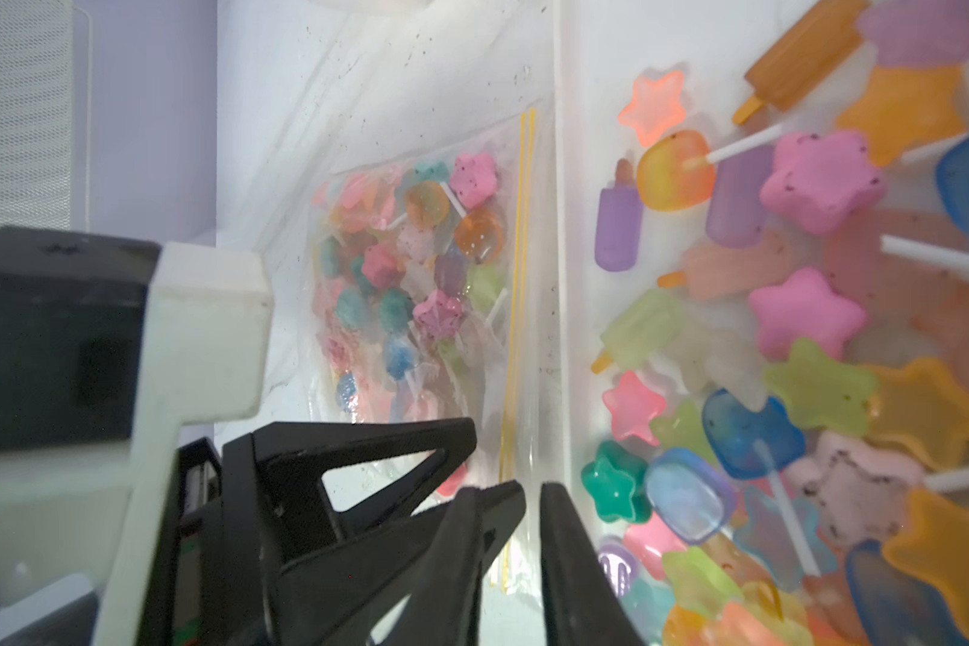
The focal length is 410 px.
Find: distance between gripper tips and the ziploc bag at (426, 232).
0.142 m
